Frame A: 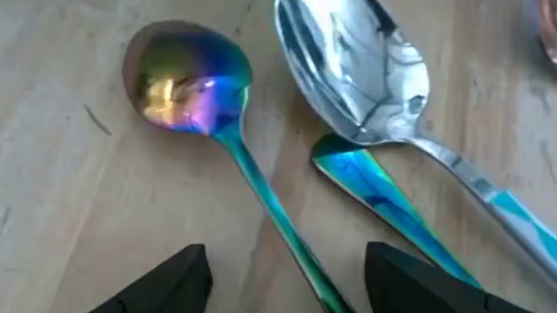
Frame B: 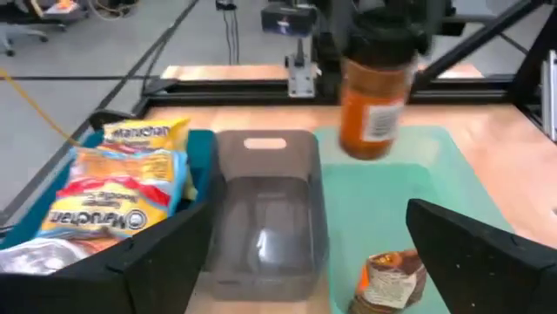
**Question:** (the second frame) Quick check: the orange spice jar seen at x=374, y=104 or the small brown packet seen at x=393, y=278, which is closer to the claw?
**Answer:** The orange spice jar

